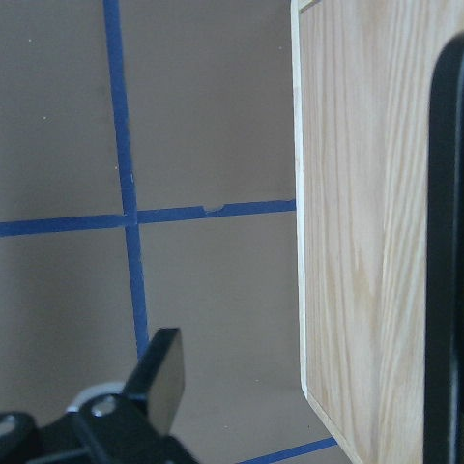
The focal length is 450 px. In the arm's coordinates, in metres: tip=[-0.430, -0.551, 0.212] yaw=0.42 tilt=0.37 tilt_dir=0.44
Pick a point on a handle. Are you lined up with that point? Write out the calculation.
Handle: pixel (455, 86)
Spot straight below the gripper: (206, 230)
Error right in the picture ≈ 0.028 m
Error up in the picture ≈ 0.083 m
Picture right, in the arm's axes = (cos(yaw), sin(yaw)) = (cos(0.42), sin(0.42)) = (0.913, 0.408)
Picture up, in the arm's axes = (-sin(yaw), cos(yaw)) = (-0.408, 0.913)
Move = error right · picture right + error up · picture up = 0.028 · (0.913, 0.408) + 0.083 · (-0.408, 0.913) = (-0.008, 0.087) m
Goal = tip + move = (-0.430, -0.551) + (-0.008, 0.087) = (-0.438, -0.464) m
Distance to move = √((-0.008)² + 0.087²) = 0.087 m
Lined up (within 0.02 m)? 0.087 ≥ 0.02, so no
